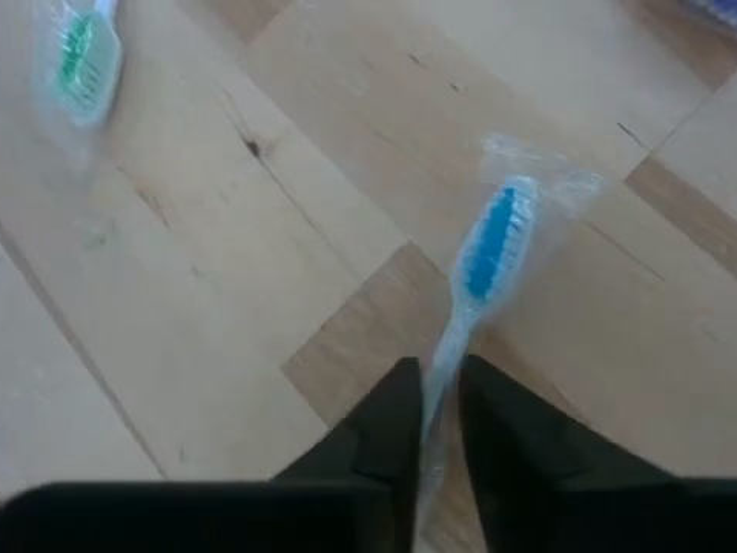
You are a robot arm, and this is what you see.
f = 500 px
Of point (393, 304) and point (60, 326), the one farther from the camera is point (60, 326).
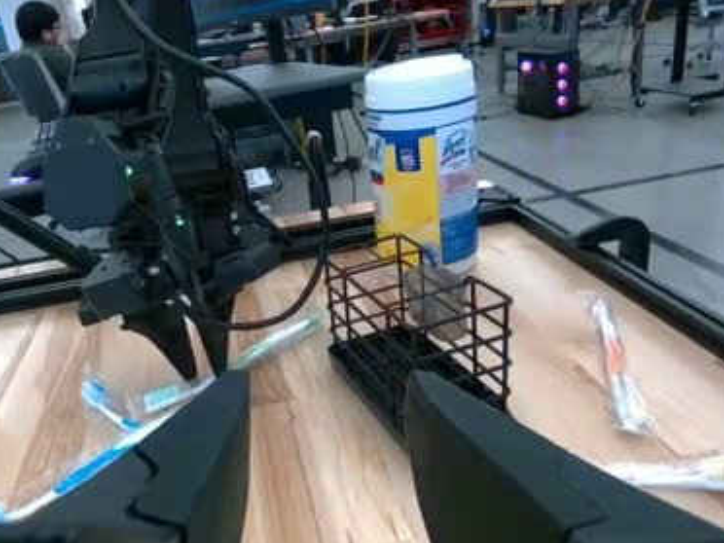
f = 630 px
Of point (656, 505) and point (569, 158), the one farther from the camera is point (569, 158).
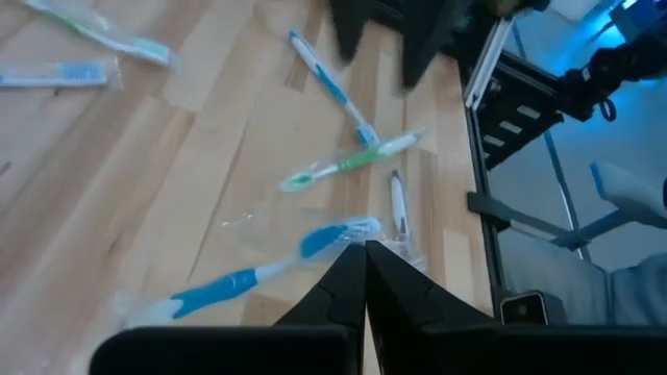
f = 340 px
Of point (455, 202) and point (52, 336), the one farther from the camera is point (455, 202).
